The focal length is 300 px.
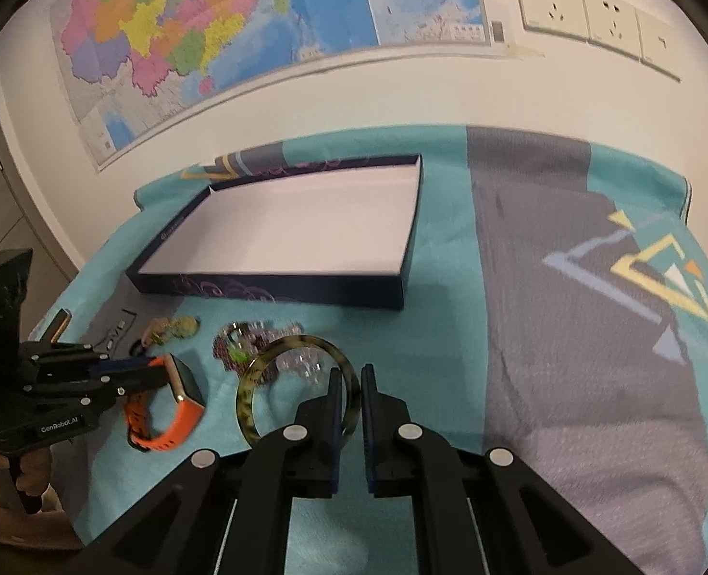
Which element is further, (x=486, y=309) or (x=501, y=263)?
(x=501, y=263)

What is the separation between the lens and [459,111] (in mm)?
303

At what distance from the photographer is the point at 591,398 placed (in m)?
0.112

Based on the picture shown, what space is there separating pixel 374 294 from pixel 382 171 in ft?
0.599

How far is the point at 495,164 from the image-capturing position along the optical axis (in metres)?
0.315

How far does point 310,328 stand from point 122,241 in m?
0.472

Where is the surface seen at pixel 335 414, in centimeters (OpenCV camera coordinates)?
(-0.6, 3.8, 8.3)

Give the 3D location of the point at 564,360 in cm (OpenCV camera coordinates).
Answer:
(12.0, 4.0, 13.3)

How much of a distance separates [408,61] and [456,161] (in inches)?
5.62

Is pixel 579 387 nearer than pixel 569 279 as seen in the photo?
Yes

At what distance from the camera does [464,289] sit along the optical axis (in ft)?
0.612

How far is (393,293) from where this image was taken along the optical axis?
0.175m

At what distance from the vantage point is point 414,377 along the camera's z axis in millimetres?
151

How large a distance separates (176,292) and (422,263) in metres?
0.219

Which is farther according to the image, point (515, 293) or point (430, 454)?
point (515, 293)

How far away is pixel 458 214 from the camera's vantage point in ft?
0.805

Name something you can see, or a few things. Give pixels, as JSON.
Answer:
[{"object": "mottled bangle", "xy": [247, 392]}]

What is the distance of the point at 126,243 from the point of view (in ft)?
1.318
